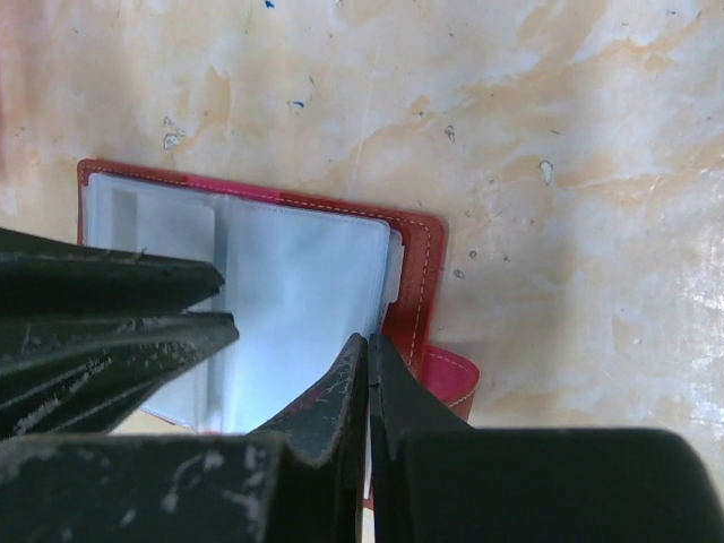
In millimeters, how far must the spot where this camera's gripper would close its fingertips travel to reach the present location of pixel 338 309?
21

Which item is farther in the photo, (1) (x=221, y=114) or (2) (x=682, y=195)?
(1) (x=221, y=114)

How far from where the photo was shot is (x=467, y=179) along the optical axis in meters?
0.145

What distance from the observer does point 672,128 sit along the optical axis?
0.120 metres

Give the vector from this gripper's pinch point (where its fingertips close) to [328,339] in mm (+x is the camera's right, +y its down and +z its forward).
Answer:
(-14, 2, 21)

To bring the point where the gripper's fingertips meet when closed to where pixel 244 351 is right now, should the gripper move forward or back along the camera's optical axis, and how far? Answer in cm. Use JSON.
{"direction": "forward", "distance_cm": 3.9}

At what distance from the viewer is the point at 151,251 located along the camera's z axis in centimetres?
19.9

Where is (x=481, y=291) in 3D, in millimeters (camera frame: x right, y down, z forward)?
(37, 6, 148)

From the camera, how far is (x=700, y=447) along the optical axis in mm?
129

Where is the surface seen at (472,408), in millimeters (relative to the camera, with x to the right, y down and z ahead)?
(36, 44, 156)

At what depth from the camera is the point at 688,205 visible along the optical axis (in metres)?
0.121

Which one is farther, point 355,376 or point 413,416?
point 355,376

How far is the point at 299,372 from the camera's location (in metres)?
0.178

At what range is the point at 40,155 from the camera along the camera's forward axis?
22.6cm

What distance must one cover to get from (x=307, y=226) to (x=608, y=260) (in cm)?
9.3

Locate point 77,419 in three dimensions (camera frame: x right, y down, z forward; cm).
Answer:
(-7.8, 4.1, 13.7)

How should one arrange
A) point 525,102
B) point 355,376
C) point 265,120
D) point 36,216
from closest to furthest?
point 355,376
point 525,102
point 265,120
point 36,216

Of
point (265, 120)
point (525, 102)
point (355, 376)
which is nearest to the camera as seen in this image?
point (355, 376)

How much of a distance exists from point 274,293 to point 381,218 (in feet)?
0.160

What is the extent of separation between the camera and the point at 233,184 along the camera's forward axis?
0.181 m

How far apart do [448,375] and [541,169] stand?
0.226 ft

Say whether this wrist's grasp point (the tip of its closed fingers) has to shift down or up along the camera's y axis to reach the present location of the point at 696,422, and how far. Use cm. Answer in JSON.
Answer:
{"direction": "down", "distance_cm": 2.0}

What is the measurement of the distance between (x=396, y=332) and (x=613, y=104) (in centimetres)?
9.2

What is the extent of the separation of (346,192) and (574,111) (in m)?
0.073

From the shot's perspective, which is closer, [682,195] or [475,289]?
[682,195]

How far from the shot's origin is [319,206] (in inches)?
6.59
